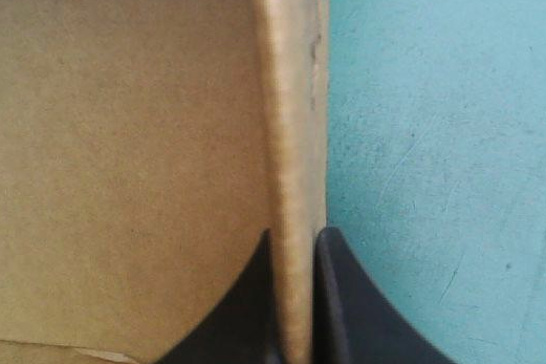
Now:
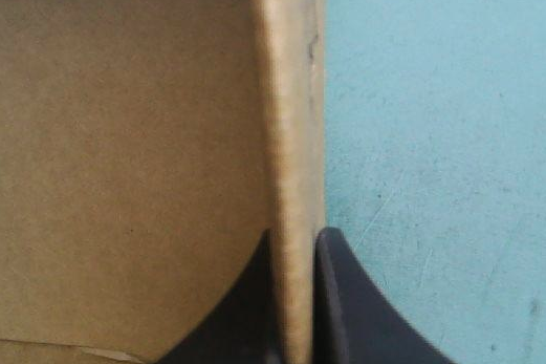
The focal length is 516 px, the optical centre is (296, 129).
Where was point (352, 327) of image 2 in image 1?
on the gripper
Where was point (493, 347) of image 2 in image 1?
[508, 266]
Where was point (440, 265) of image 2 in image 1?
[464, 195]
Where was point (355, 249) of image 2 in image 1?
[389, 179]
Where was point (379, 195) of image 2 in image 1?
[413, 134]
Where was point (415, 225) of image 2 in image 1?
[444, 160]
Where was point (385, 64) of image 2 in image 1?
[424, 20]
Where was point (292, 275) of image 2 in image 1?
moved
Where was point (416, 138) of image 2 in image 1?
[449, 86]
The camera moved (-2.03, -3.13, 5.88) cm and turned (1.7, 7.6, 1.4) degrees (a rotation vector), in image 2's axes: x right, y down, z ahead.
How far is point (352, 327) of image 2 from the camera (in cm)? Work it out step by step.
Match in image 1: it moves with the camera, so can't triangulate
Estimated depth ≈ 8.0 cm
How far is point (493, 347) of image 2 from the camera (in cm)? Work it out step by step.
Match in image 1: (508, 266)
Lens distortion: small
Without the rotation = (508, 266) rotated by (-1.7, -7.6, -1.4) degrees = (436, 272)
Shift in y = 272 − 347 = -75 px
Pixels from centre = 272 − 129 = 143 px
Depth = (focal length × move down − pixels from centre × move ahead) / shift = (516 × (-3.13) − 143 × 5.88) / (-75) = (-1615.08 − 840.84) / (-75) = -2455.92 / (-75) = 32.7 cm
